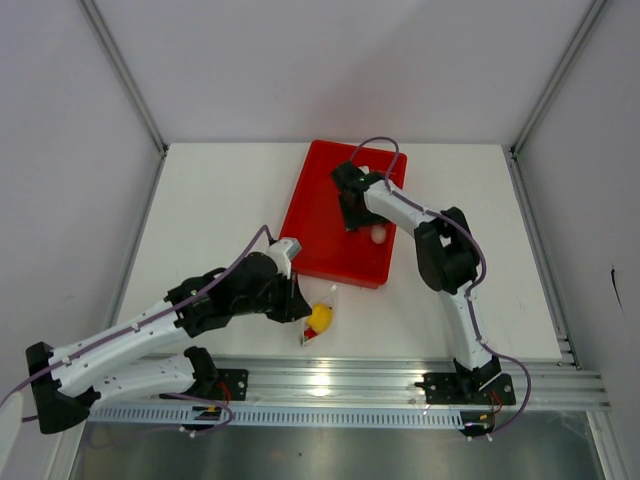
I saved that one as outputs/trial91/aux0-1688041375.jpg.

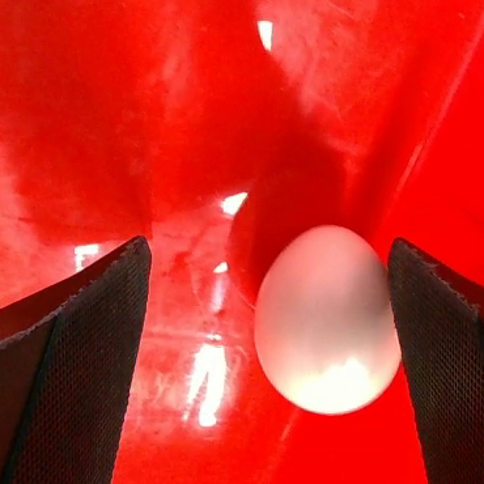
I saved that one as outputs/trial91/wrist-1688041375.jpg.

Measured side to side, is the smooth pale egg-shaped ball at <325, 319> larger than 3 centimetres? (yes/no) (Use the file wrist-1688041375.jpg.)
Yes.
